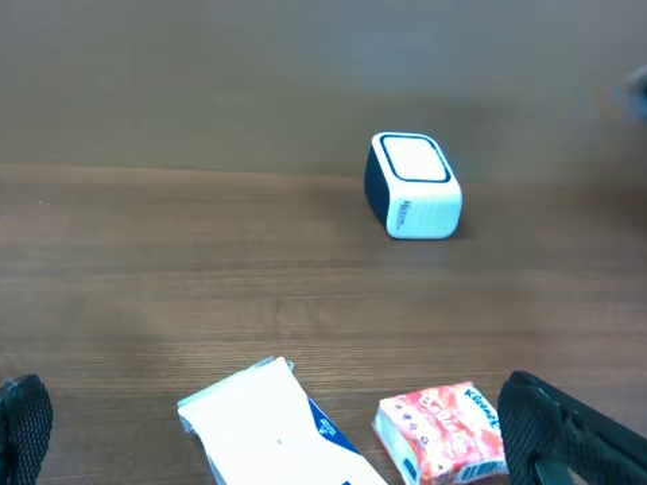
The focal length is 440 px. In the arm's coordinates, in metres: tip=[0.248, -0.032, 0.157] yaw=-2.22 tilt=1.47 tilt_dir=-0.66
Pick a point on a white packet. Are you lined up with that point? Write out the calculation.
White packet: pixel (276, 425)
Where the gripper would land if it went straight down: below the picture
Offset right in the picture ≈ 0.015 m
Offset up in the picture ≈ 0.097 m
Picture right, in the arm's axes = (cos(yaw), sin(yaw)) = (cos(-2.22), sin(-2.22)) = (-0.605, -0.797)
Picture up, in the arm's axes = (-sin(yaw), cos(yaw)) = (0.797, -0.605)
Move = offset right × picture right + offset up × picture up = 0.015 × (-0.605, -0.797) + 0.097 × (0.797, -0.605) = (0.068, -0.071) m
Goal = tip + move = (0.248, -0.032) + (0.068, -0.071) = (0.316, -0.103) m
Length of the move = √(0.068² + (-0.071)²) = 0.098 m
Lined up (within 0.02 m)? 0.098 ≥ 0.02, so no
